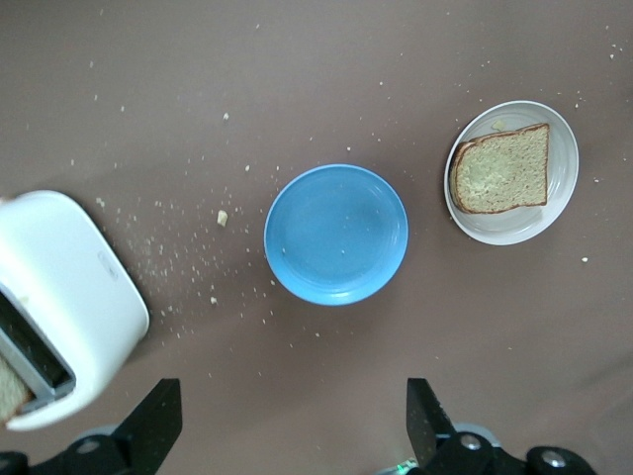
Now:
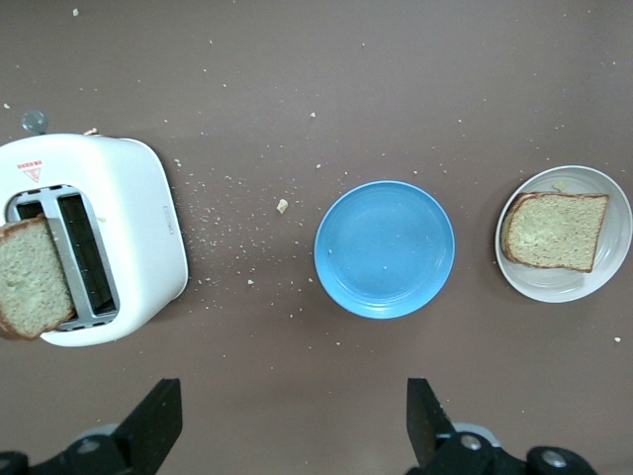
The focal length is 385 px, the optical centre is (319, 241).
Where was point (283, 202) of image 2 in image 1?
[222, 214]
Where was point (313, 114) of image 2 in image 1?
[225, 115]
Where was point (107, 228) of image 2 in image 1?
[33, 305]
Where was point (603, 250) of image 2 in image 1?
[555, 179]
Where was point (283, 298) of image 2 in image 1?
[250, 306]
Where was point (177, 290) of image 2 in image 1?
[141, 329]
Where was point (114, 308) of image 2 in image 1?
[70, 377]
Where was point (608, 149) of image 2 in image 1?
[540, 75]
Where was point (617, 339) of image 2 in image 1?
[585, 260]
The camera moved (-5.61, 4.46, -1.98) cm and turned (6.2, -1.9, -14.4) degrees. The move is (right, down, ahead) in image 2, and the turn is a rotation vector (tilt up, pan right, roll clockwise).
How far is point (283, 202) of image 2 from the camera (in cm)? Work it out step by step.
Match in image 1: (222, 214)
Lens distortion: small
Corrected for the turn = (222, 214) rotated by (-6.2, 1.9, 14.4) degrees = (240, 234)
Parallax in x = 240 - 283 = -43 px
Pixels from centre = 240 - 319 = -79 px
Depth = (focal length × move right - pixels from centre × move ahead) / parallax = (385 × (-5.61) - (-79) × (-1.98)) / (-43) = (-2159.85 - 156.42) / (-43) = -2316.27 / (-43) = 53.9 cm
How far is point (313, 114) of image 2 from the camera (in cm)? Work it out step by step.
Match in image 1: (225, 115)
Lens distortion: small
Corrected for the turn = (225, 115) rotated by (-6.2, 1.9, 14.4) degrees = (269, 143)
Parallax in x = 269 - 313 = -44 px
Pixels from centre = 269 - 319 = -50 px
Depth = (focal length × move right - pixels from centre × move ahead) / parallax = (385 × (-5.61) - (-50) × (-1.98)) / (-44) = (-2159.85 - 99) / (-44) = -2258.85 / (-44) = 51.3 cm
